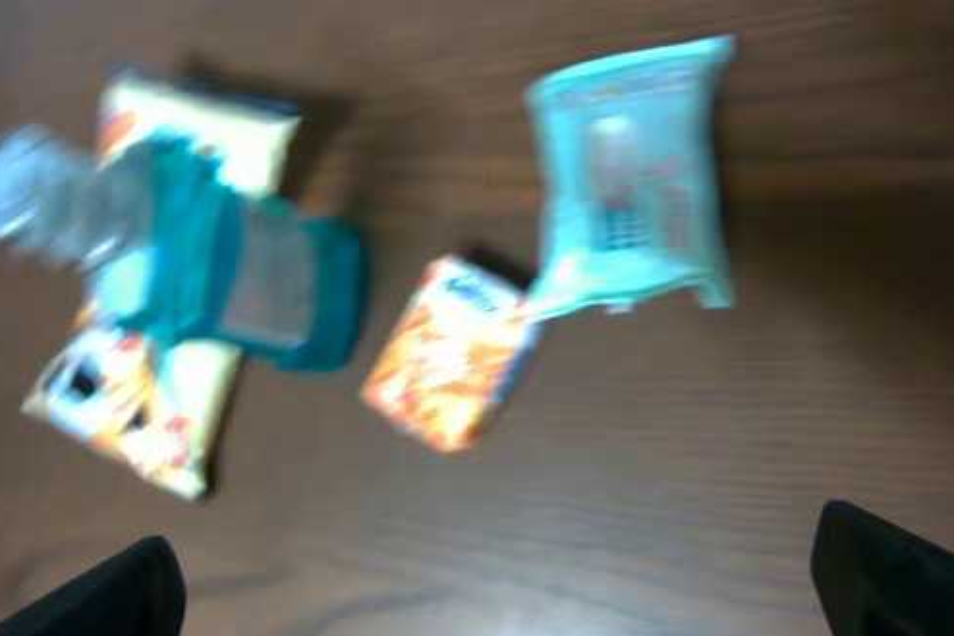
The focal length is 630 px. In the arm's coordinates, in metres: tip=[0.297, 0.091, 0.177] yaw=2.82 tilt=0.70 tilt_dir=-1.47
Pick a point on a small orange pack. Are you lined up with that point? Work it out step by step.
Small orange pack: at (464, 339)
Going straight down, the gripper lands at: (618, 509)
Offset right in the picture ≈ -0.060 m
Offset up in the picture ≈ 0.073 m
Picture right, in the arm's axes = (cos(yaw), sin(yaw)) = (cos(2.82), sin(2.82)) = (-0.949, 0.316)
Picture up, in the arm's axes = (-sin(yaw), cos(yaw)) = (-0.316, -0.949)
Move = offset right · picture right + offset up · picture up = -0.060 · (-0.949, 0.316) + 0.073 · (-0.316, -0.949) = (0.034, -0.088) m
Goal = tip + move = (0.297, 0.091) + (0.034, -0.088) = (0.331, 0.003) m
Length of the move = √(0.034² + (-0.088)²) = 0.094 m
Lined up (within 0.02 m)? 0.094 ≥ 0.02, so no
